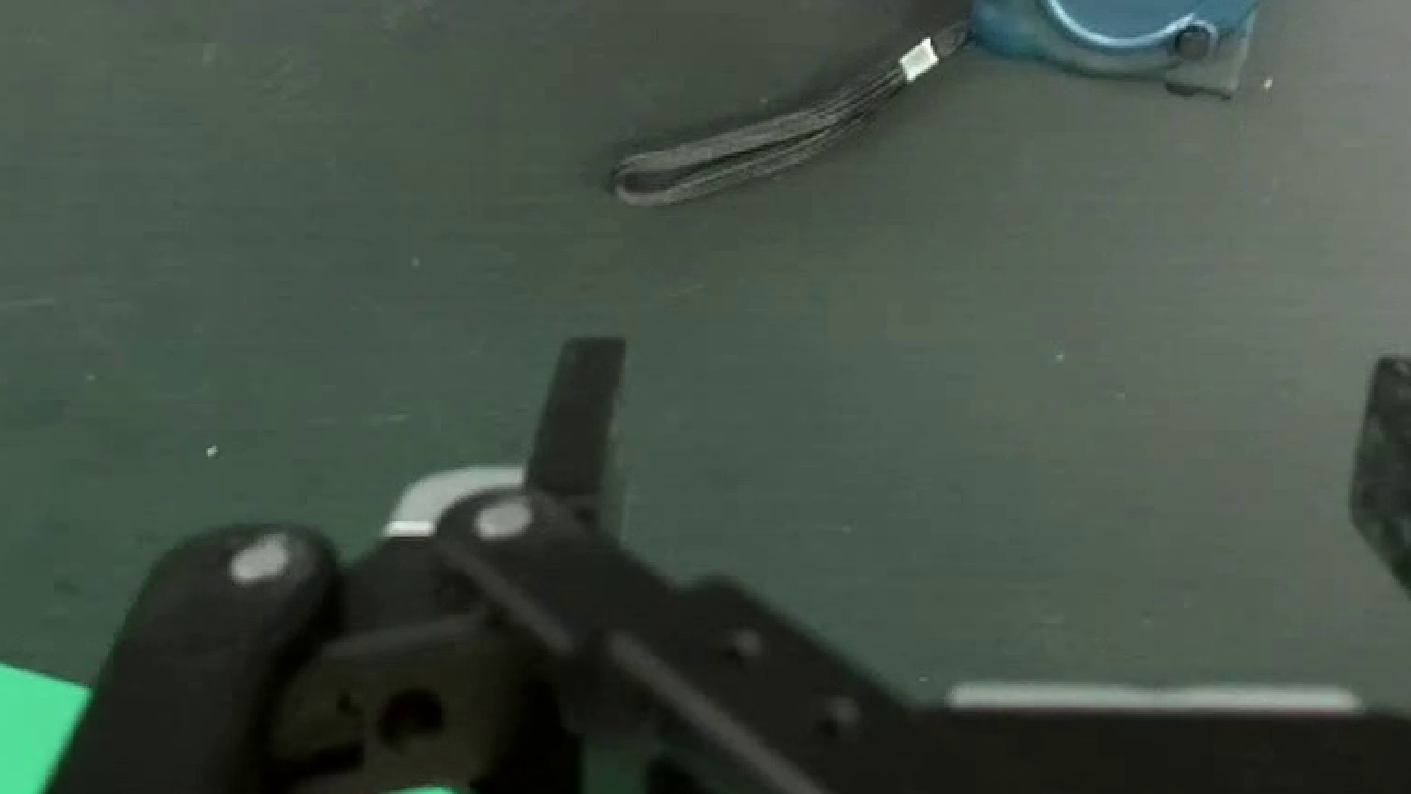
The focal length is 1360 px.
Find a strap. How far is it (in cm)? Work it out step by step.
Position in the image: (675, 173)
Edges: (620, 198), (925, 74)
Size in pixels = √((925 - 620)² + (198 - 74)²) = 329 px
Real size ≈ 8.7 cm
Depth = focal length × real size / size in pixels = 1360 × 8.7 / 329 = 36.0 cm
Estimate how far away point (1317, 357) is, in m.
0.371
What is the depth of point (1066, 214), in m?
0.355
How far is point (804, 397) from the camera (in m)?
0.392
